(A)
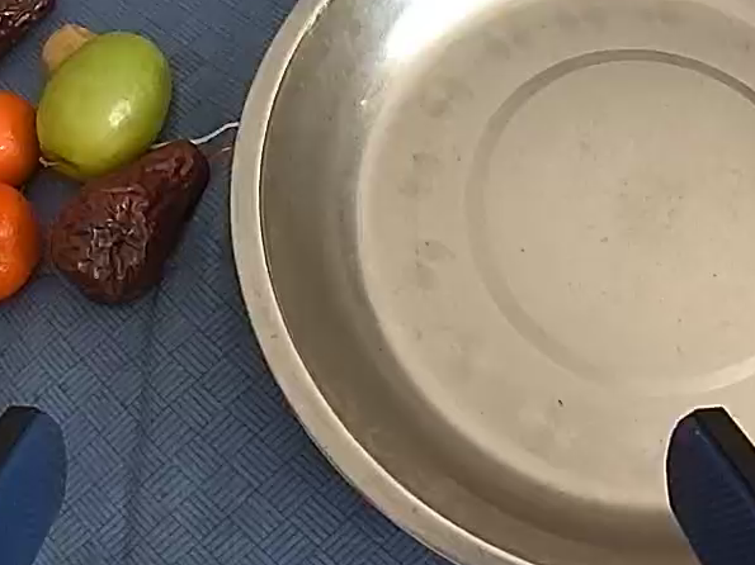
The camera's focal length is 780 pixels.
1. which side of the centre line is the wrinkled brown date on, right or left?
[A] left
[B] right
[A]
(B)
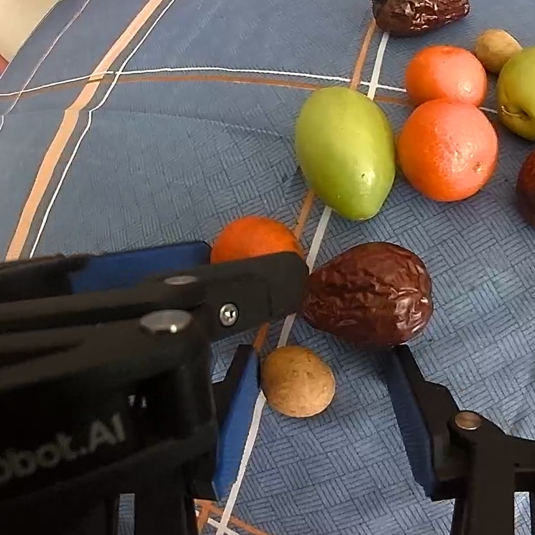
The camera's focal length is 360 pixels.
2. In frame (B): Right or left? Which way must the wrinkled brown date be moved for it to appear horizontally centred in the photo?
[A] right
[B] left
[B]
